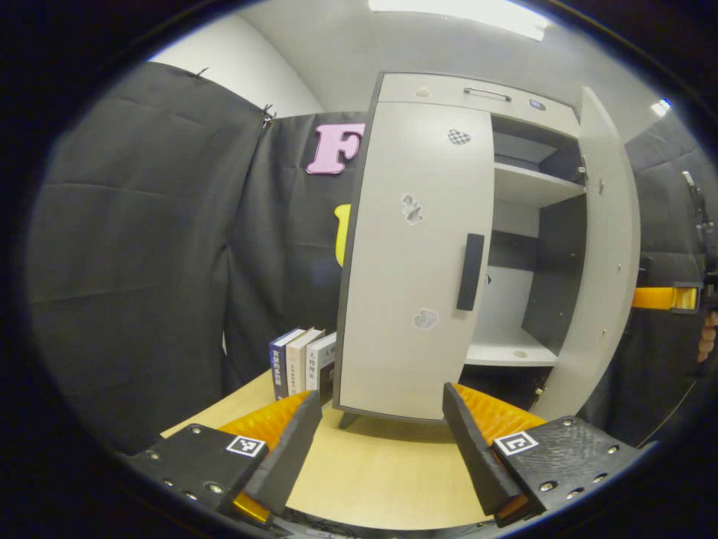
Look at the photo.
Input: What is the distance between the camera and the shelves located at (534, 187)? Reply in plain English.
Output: That's 46.7 cm.
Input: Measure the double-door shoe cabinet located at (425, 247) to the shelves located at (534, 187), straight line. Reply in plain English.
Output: It comes to 37.9 cm.
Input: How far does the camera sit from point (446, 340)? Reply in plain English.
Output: 45.8 cm from the camera.
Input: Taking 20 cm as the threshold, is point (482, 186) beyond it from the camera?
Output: Yes.
